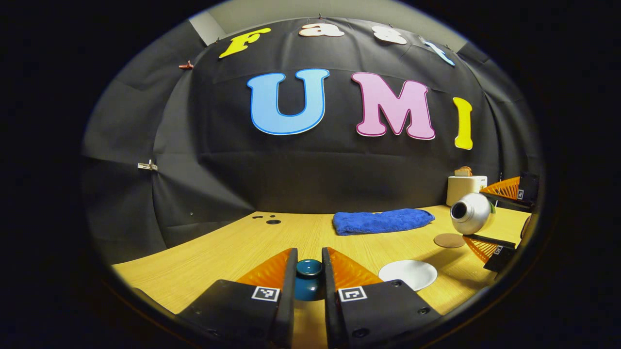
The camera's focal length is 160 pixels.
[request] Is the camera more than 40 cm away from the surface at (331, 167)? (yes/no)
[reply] Yes
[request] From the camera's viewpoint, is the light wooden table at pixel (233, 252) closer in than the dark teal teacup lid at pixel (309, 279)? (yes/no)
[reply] No
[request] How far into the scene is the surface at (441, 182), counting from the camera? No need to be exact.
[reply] Roughly 53 cm
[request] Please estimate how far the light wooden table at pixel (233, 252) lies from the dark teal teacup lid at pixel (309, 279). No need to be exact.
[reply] Roughly 27 cm
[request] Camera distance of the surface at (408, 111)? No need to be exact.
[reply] Roughly 49 cm
